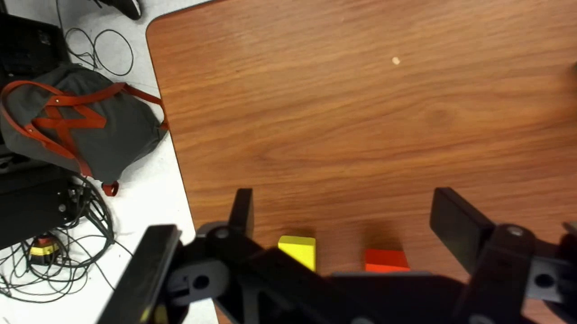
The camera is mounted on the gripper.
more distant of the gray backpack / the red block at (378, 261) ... gray backpack
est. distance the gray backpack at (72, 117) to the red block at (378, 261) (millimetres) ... 900
